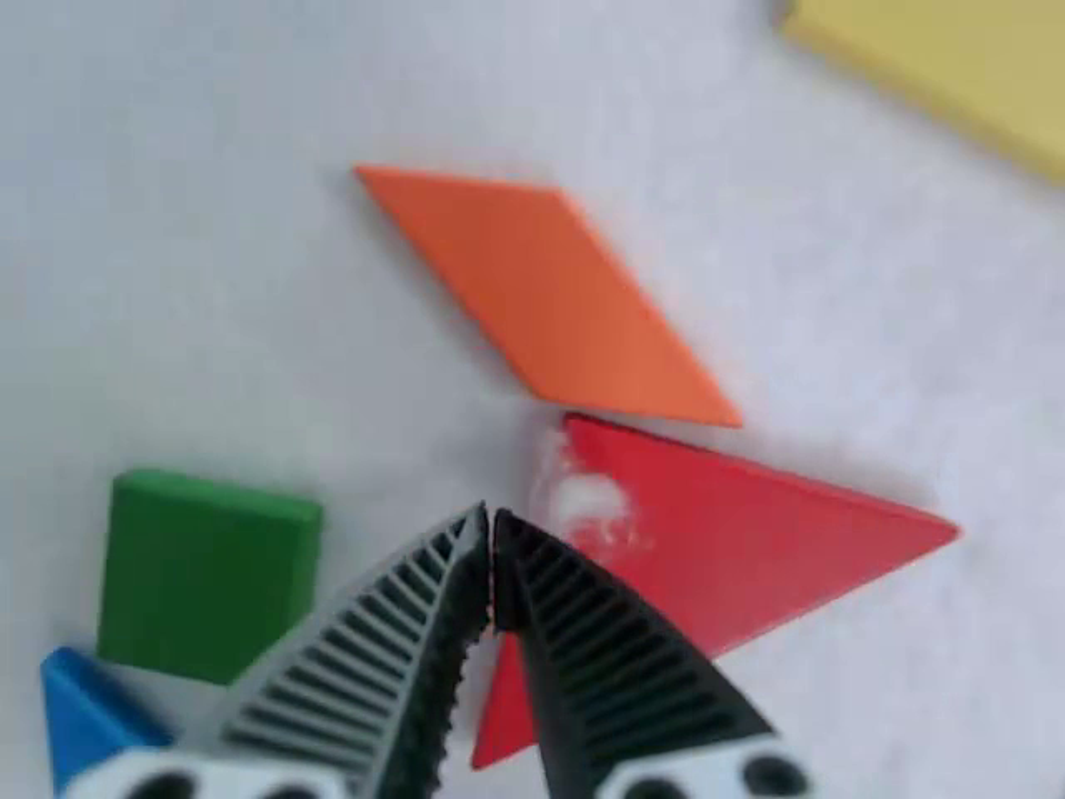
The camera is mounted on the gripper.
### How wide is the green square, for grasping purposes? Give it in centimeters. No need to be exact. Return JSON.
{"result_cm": 4}

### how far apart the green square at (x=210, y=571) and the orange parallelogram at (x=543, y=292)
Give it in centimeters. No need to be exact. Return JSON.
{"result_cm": 8}

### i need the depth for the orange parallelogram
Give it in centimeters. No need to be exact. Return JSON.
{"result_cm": 12}

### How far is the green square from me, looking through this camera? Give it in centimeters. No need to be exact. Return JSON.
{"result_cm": 13}

